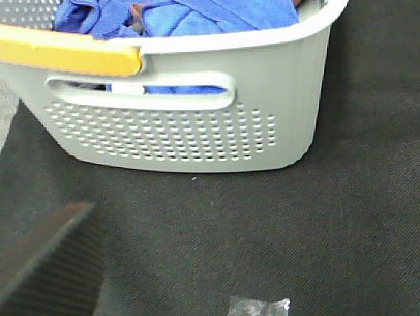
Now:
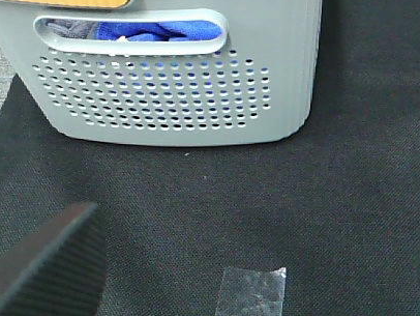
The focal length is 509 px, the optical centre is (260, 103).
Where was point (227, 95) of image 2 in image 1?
[233, 135]
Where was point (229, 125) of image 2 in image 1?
[235, 157]
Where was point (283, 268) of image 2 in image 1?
[287, 300]
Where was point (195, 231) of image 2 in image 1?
[202, 259]
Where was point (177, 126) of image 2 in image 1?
[185, 158]
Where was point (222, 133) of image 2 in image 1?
[229, 163]
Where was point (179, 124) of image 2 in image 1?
[187, 156]
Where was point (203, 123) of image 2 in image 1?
[210, 156]
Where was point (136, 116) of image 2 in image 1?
[145, 149]
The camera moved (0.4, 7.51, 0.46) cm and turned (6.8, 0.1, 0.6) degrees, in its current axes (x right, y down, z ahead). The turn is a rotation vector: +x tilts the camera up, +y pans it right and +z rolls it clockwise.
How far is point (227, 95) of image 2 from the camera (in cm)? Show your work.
In image 1: (233, 135)
Lens distortion: small
Corrected for the turn = (233, 135) rotated by (-6.8, -0.1, -0.6) degrees = (232, 197)
Disparity in y = 197 - 95 = 102 px
Pixels from centre = 197 - 103 = 94 px
Depth = (focal length * move down - pixels from centre * move ahead) / disparity = (509 * 7.51 - 94 * 0.46) / 102 = (3822.59 - 43.24) / 102 = 3779.35 / 102 = 37.1 cm
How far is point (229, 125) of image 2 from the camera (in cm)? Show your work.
In image 1: (235, 157)
Lens distortion: small
Corrected for the turn = (235, 157) rotated by (-6.8, -0.1, -0.6) degrees = (234, 219)
Disparity in y = 219 - 125 = 94 px
Pixels from centre = 219 - 103 = 116 px
Depth = (focal length * move down - pixels from centre * move ahead) / disparity = (509 * 7.51 - 116 * 0.46) / 94 = (3822.59 - 53.36) / 94 = 3769.23 / 94 = 40.1 cm
